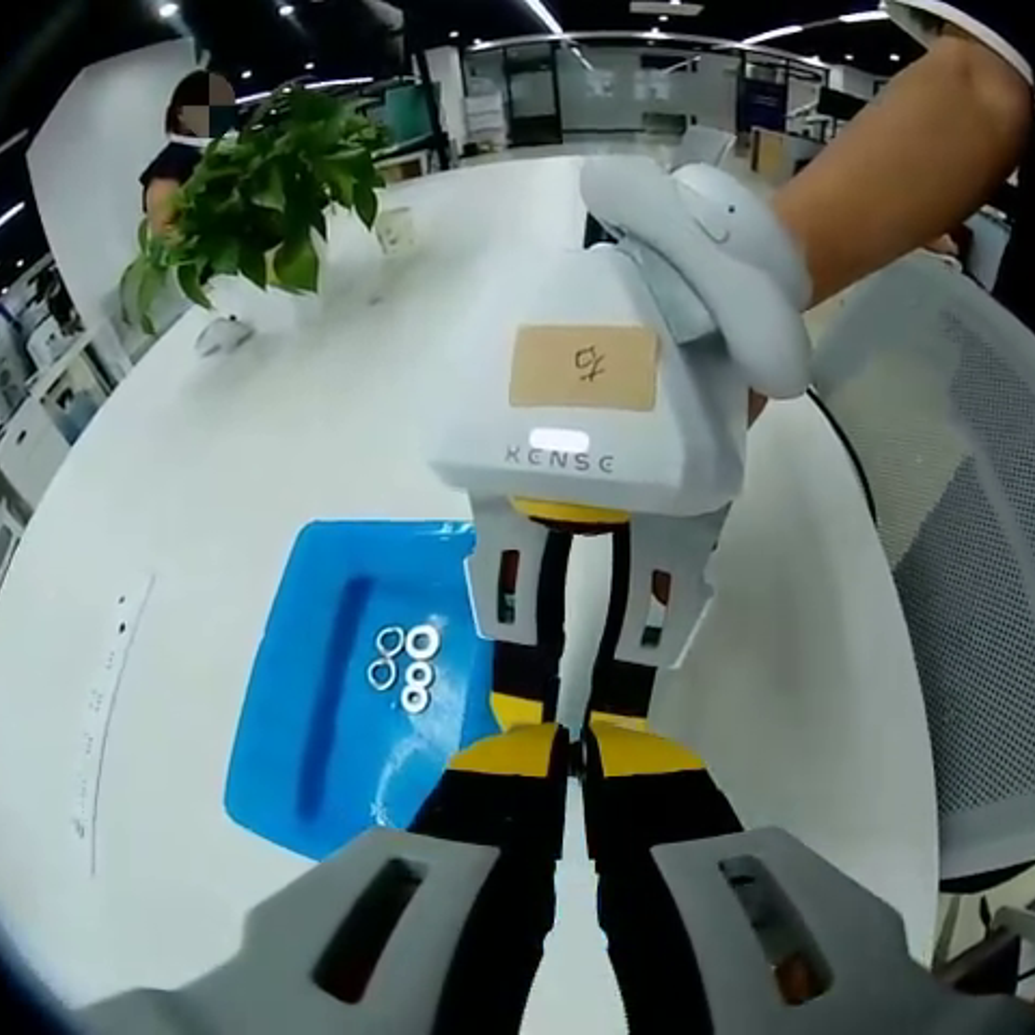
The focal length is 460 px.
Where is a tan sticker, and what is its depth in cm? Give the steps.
Pixel: (598, 367)
Endpoints: (515, 364), (657, 369)
Size in pixels = sqrt((657 - 515)^2 + (369 - 364)^2) = 142 px
Real size ≈ 2.5 cm
Distance from the camera = focal length * real size / size in pixels = 460 * 2.5 / 142 = 8.1 cm
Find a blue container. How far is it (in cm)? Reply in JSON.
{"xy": [330, 764], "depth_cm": 19.1}
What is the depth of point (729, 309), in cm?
6.9
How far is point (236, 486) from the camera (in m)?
0.327
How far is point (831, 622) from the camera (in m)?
0.227
